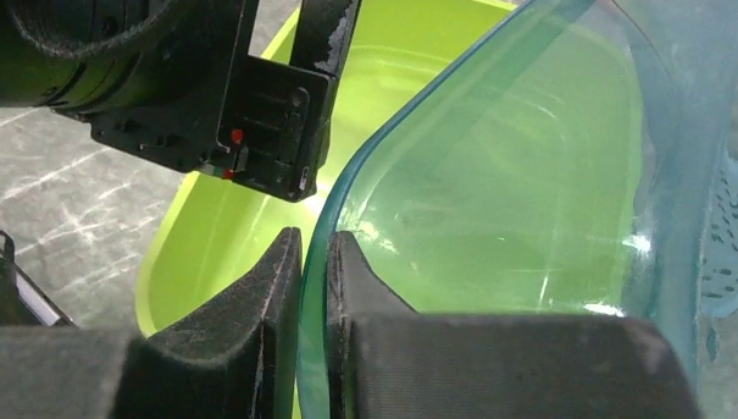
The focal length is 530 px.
The spot at pixel (179,40) sits 17 centimetres from the camera.
The spot at pixel (182,262) sits 35 centimetres from the camera.
The spot at pixel (12,315) sits 29 centimetres from the camera.
The spot at pixel (3,320) sits 27 centimetres from the camera.
The spot at pixel (672,378) sits 3 centimetres from the camera.
The spot at pixel (4,16) sits 11 centimetres from the camera.
